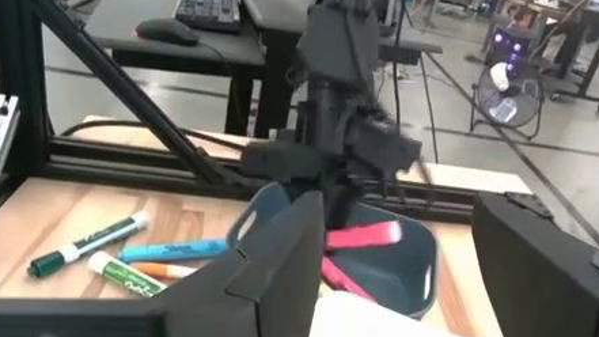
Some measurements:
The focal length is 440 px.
Input: To start with the rightmost of the two items in the image, which should the arm pick up, the pink marker at column 375, row 235 or the orange marker at column 160, row 271?
Output: the pink marker
Input: Reading the image from left to right, which do you come to first, the pink marker at column 375, row 235 or the orange marker at column 160, row 271?
Output: the orange marker
